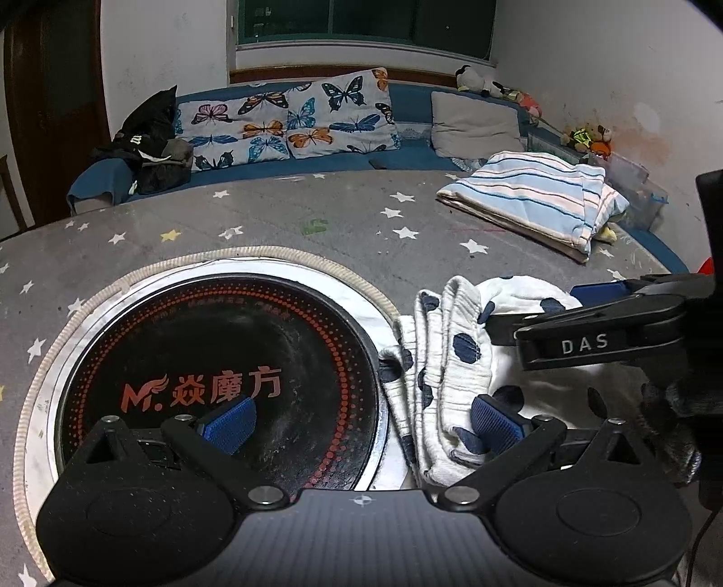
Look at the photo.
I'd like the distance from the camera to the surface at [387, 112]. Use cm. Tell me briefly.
Depth: 153 cm.
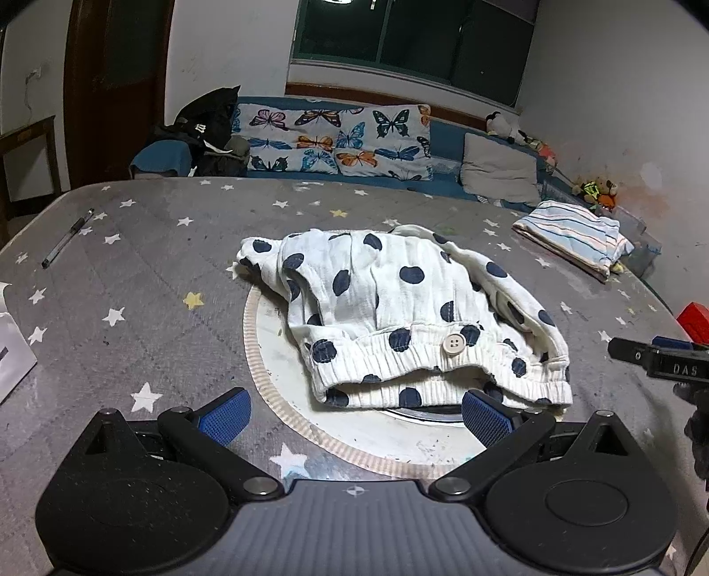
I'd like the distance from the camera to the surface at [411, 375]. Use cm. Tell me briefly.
Depth: 21 cm.
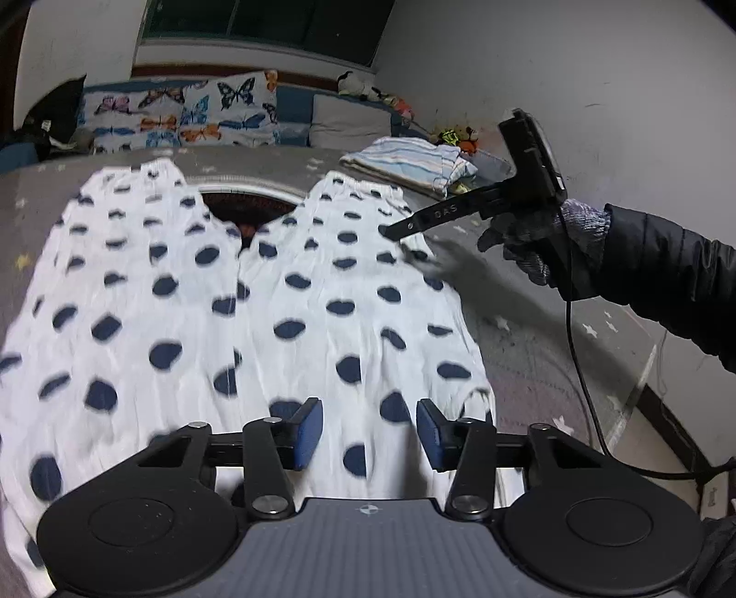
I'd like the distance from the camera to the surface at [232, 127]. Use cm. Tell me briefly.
Depth: 150 cm.
